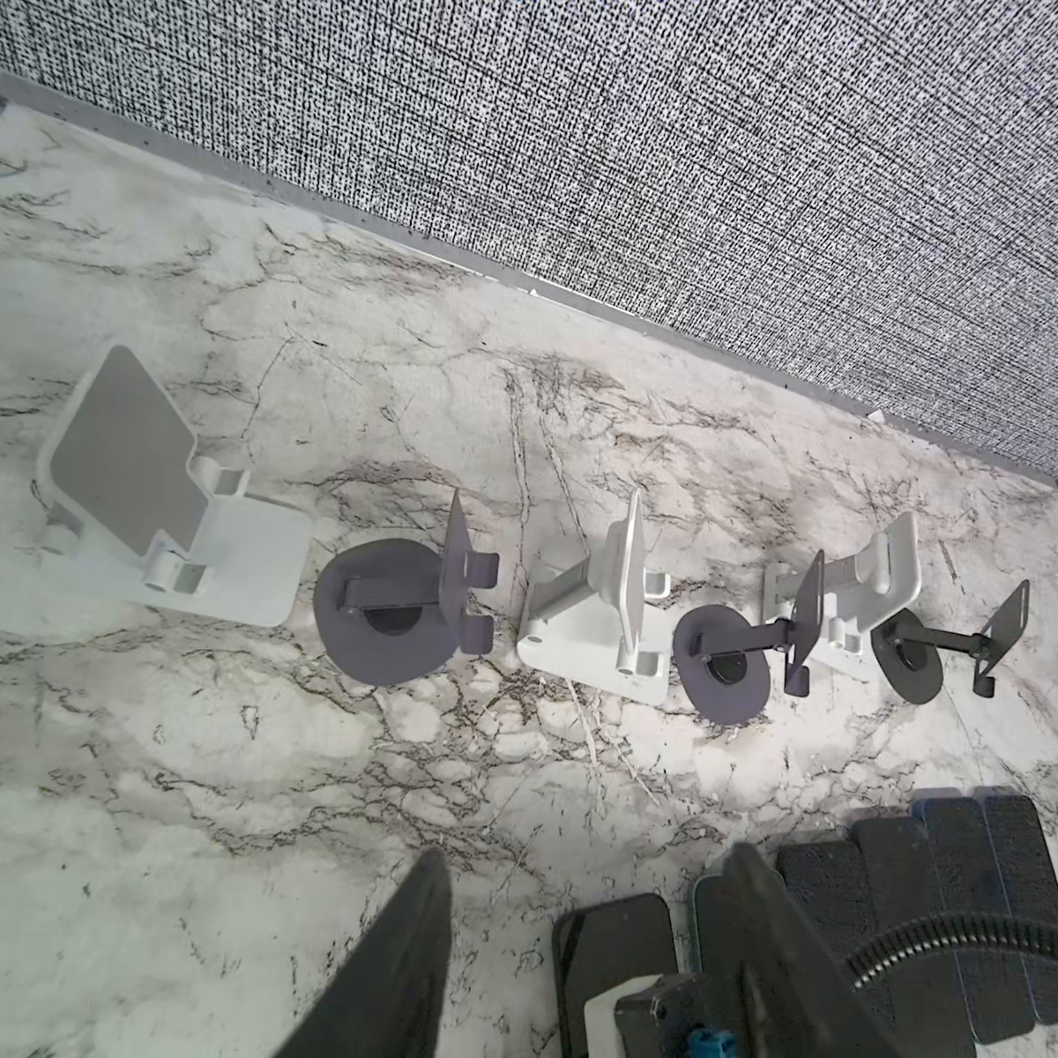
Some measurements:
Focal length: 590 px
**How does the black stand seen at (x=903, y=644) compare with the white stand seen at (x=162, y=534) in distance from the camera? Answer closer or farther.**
Farther

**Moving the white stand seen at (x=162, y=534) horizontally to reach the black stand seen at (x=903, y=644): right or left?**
Right

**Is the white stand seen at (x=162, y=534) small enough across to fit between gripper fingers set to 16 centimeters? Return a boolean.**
True

